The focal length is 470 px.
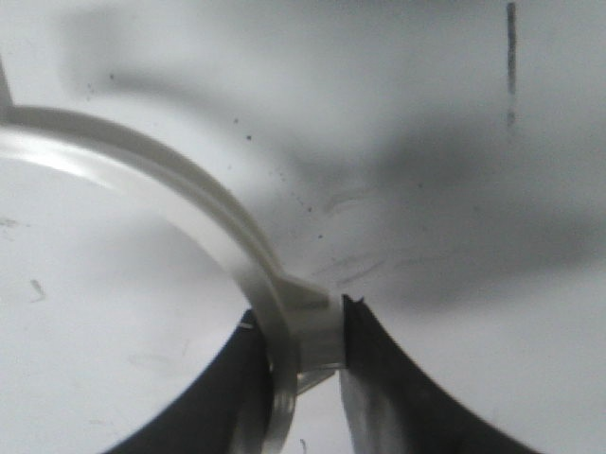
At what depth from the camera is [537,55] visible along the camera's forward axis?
0.134 metres

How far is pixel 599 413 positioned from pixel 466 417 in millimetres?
159

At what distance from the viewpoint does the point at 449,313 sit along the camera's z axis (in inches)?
6.49

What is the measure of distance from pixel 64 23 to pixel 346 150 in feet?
0.273

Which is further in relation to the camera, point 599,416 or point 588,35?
point 599,416

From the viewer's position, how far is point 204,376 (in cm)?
8.2

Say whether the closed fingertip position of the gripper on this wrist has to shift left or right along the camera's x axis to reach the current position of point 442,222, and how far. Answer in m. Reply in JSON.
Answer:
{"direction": "right", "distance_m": 0.043}

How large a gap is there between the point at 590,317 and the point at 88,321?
17.6 centimetres

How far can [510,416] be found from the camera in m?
0.184

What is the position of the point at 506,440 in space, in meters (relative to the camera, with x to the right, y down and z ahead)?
(0.028, 0.030, 0.063)

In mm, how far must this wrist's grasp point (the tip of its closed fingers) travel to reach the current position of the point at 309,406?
72

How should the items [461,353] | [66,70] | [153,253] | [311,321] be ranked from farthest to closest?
[461,353]
[153,253]
[66,70]
[311,321]

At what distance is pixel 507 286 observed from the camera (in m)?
0.162

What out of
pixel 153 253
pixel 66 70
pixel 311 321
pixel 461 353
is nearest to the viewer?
pixel 311 321

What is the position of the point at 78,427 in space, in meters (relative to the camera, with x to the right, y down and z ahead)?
(-0.082, 0.078, 0.174)

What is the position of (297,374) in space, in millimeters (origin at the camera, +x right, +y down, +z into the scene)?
(0, 36, 106)

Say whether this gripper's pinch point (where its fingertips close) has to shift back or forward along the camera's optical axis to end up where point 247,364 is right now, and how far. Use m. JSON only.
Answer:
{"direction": "back", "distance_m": 0.030}

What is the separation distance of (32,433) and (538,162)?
200 millimetres

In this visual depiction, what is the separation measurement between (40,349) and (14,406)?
28 mm

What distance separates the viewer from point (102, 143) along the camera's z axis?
89mm

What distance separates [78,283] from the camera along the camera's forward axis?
0.152 metres

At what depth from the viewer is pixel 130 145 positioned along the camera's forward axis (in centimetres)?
9.8

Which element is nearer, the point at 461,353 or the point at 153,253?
the point at 153,253

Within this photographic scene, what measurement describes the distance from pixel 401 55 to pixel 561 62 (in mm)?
47

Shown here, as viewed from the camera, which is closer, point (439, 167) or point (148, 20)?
point (148, 20)

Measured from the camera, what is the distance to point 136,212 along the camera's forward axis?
0.472 feet

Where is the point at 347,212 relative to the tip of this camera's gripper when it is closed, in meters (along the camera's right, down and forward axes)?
(0.012, -0.033, 0.032)
